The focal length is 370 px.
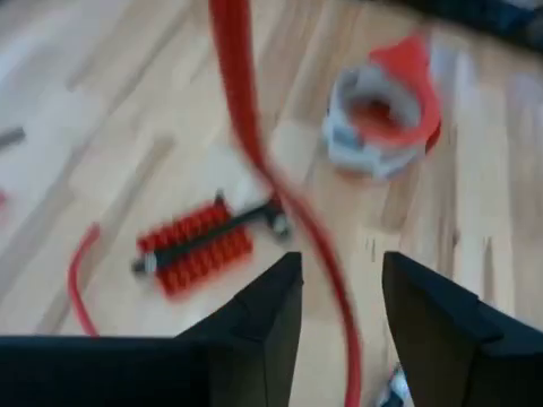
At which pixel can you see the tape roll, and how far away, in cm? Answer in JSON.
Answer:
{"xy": [380, 109], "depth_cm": 32.9}

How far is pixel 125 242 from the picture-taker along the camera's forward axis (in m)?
0.256

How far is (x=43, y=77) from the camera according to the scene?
317 millimetres

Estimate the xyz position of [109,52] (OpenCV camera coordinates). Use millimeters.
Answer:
(-144, -135, 340)

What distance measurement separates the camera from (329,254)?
0.267 metres

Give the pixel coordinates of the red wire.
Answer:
(265, 170)

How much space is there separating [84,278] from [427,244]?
9.64 inches

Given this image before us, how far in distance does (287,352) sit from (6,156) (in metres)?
0.285

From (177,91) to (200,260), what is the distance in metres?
0.165

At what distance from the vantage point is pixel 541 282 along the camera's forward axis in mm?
274

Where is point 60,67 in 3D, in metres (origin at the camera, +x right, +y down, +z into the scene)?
(-0.178, -0.116, 0.325)

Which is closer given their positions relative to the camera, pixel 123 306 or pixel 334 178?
pixel 123 306

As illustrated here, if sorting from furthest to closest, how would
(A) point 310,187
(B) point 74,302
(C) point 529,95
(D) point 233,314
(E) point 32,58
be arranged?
(C) point 529,95
(E) point 32,58
(A) point 310,187
(B) point 74,302
(D) point 233,314

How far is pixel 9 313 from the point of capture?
22.7 cm

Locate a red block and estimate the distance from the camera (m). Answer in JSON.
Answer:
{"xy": [217, 254], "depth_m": 0.243}

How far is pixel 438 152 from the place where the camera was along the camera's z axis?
0.328 metres

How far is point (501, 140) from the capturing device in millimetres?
345

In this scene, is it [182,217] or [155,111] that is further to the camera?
[155,111]

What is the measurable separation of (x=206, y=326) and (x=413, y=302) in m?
0.044

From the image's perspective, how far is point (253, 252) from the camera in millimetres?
259
